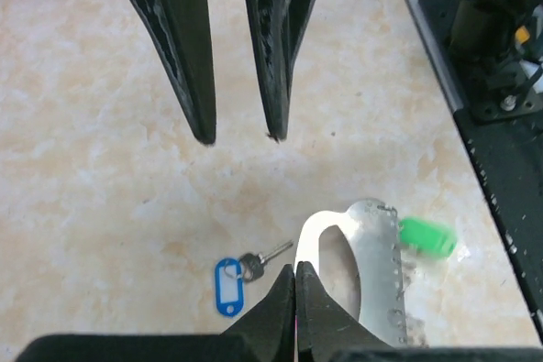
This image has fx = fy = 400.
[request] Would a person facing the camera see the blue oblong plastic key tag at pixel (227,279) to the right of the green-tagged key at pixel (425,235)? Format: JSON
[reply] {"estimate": "yes"}
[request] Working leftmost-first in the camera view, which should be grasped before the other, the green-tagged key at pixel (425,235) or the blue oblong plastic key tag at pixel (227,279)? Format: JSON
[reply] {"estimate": "the blue oblong plastic key tag"}
